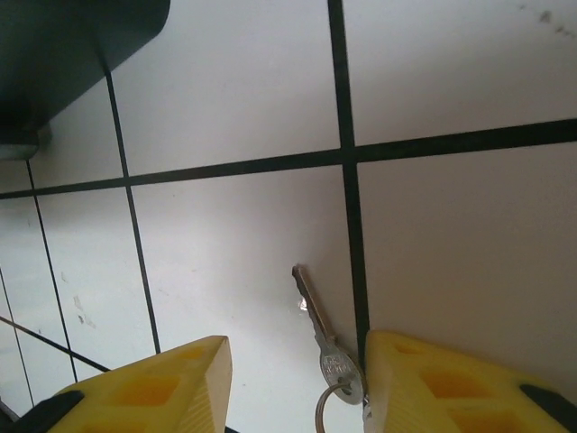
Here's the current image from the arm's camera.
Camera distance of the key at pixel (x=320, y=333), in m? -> Approximately 0.100 meters.
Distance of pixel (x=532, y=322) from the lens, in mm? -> Approximately 70 millimeters.
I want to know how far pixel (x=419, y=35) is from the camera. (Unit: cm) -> Approximately 7.2 centimeters.
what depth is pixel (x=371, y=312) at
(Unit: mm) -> Approximately 91 millimeters.
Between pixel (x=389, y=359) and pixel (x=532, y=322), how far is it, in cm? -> Approximately 2.9 centimeters.
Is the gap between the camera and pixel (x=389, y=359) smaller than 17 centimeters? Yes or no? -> Yes.
